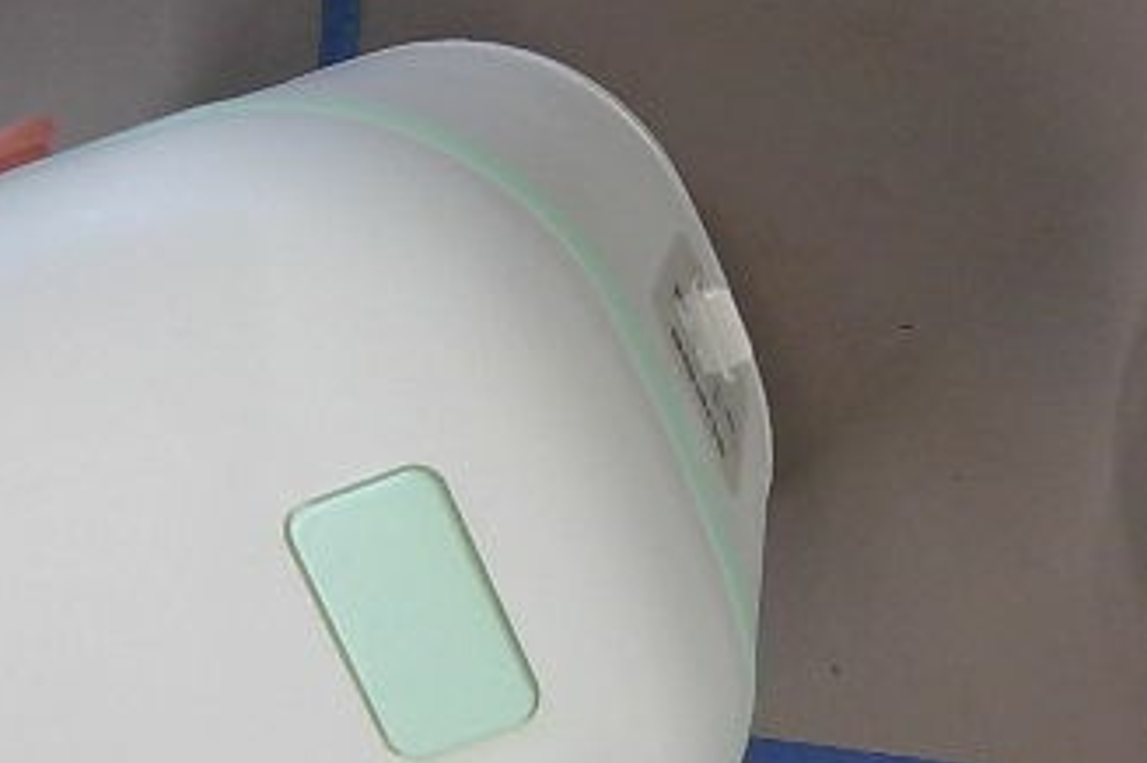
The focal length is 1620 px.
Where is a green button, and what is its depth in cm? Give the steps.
Pixel: (382, 547)
Endpoints: (355, 488), (472, 739)
Apparent span = sqrt((472 - 355)**2 + (739 - 488)**2) = 277 px
True span ~ 4.4 cm
Depth = focal length * true span / apparent span = 1620 * 4.4 / 277 = 25.7 cm
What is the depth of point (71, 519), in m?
0.244
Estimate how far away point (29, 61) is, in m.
0.419
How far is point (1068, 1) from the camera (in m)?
0.396
